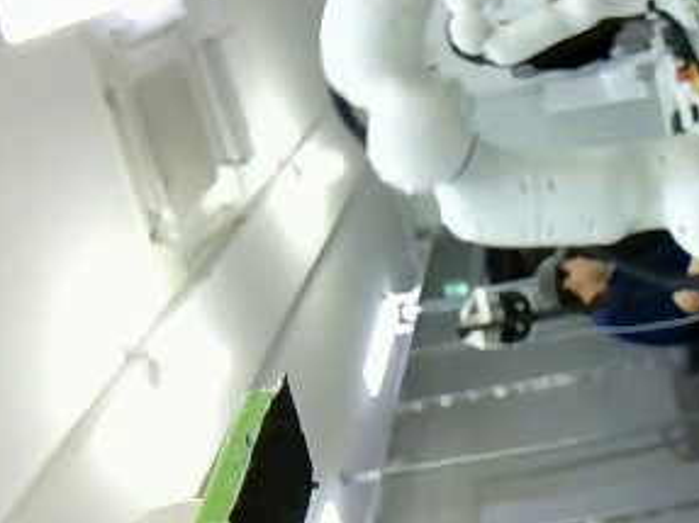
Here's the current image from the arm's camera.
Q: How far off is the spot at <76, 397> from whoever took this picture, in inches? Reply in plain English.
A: From the lens, the spot at <76, 397> is about 98.7 in away.
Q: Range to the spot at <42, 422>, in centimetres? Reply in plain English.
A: The z-distance from the camera to the spot at <42, 422> is 233.2 cm.
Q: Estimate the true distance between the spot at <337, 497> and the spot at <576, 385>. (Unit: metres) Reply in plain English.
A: The Euclidean distance from the spot at <337, 497> to the spot at <576, 385> measures 1.555 m.
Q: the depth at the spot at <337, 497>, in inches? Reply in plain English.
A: From where the picture was taken, the spot at <337, 497> is about 164.6 in away.
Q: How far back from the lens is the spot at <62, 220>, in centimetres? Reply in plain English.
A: The estimated depth of the spot at <62, 220> from the camera is 266.3 cm.
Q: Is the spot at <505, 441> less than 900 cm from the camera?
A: Yes.
